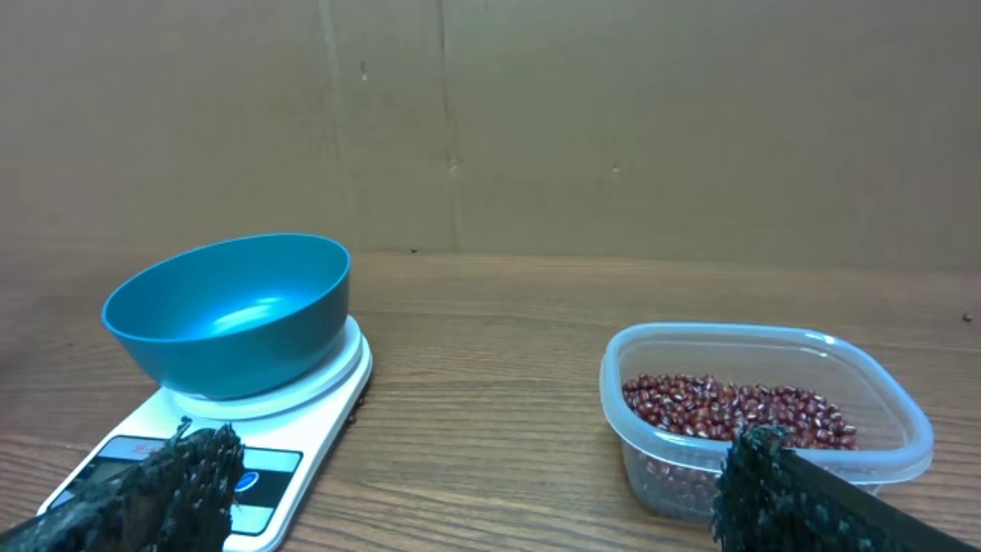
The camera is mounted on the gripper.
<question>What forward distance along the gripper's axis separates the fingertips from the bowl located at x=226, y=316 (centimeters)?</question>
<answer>29.9 centimeters</answer>
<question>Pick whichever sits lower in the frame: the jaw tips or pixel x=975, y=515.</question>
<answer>pixel x=975, y=515</answer>
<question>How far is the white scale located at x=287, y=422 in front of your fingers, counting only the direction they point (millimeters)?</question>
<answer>195 millimeters</answer>
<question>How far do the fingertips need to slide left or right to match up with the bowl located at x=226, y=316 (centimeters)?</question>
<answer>22.6 centimeters left</answer>
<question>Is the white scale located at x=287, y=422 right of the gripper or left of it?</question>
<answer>left</answer>
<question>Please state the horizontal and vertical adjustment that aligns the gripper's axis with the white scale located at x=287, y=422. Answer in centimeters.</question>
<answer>13.8 centimeters left; 16.3 centimeters down</answer>
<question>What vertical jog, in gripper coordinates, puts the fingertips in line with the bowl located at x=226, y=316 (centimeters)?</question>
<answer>13.9 centimeters down</answer>
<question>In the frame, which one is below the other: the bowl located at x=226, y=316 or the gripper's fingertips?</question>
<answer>the gripper's fingertips</answer>
